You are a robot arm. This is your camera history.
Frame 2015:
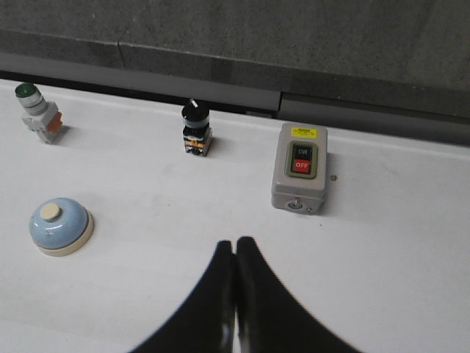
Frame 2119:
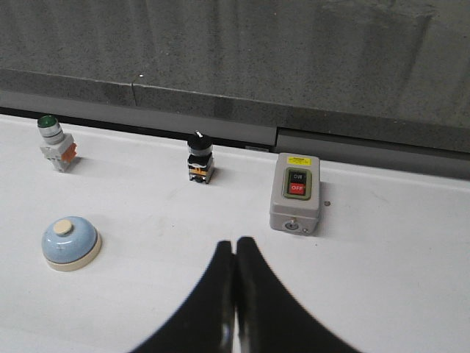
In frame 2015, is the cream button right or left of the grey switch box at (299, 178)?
left
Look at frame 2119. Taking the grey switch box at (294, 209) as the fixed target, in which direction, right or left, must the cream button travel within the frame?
right
